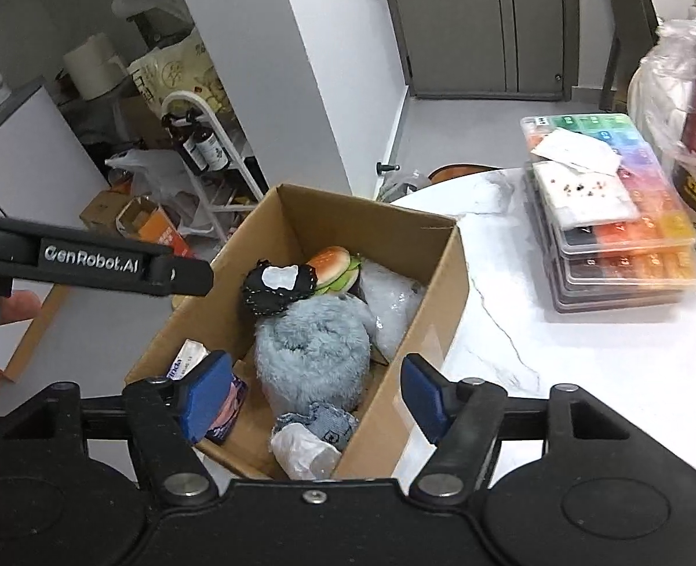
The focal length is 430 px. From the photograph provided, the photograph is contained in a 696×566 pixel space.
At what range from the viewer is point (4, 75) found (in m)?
1.423

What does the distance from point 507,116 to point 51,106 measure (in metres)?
1.908

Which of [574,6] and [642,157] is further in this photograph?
[574,6]

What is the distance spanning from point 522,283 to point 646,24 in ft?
4.120

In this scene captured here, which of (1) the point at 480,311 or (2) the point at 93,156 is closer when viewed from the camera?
(1) the point at 480,311

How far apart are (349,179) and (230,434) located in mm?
951

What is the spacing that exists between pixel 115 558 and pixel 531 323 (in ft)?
1.131

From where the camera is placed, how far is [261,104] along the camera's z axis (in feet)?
3.272

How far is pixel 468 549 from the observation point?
46mm

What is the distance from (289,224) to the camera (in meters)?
0.372

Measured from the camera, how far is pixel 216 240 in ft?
5.058

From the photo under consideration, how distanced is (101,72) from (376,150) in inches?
48.39

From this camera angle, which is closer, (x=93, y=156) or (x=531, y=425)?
(x=531, y=425)

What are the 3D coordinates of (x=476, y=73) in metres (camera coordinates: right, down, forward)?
(0.583, -0.913, 1.695)

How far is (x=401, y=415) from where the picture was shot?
0.844 ft

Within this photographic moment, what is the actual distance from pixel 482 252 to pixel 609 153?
158mm

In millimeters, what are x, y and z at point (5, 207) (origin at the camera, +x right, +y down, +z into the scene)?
(-1269, -262, 1220)

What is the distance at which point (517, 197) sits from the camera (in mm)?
422

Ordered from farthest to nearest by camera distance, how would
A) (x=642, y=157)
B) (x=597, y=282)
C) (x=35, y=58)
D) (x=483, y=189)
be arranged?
1. (x=35, y=58)
2. (x=483, y=189)
3. (x=642, y=157)
4. (x=597, y=282)

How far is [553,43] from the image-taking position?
4.773ft

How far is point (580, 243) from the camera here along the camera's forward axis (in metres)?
0.299

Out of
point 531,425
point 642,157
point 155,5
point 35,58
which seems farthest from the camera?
point 35,58

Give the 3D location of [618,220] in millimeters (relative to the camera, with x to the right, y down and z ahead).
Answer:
(216, -46, 293)
